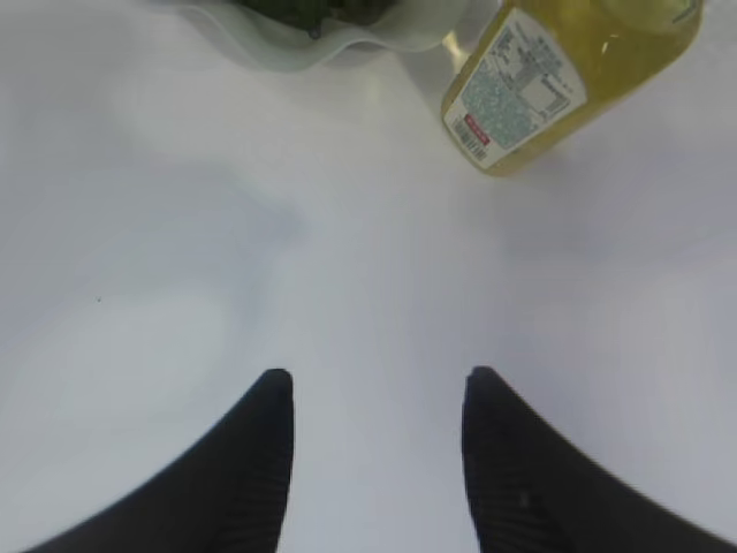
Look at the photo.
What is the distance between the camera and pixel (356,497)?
around 30.0 cm
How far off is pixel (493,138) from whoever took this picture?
around 28.0 cm
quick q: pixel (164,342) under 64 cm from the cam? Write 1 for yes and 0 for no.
1
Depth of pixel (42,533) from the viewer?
around 28.2 cm
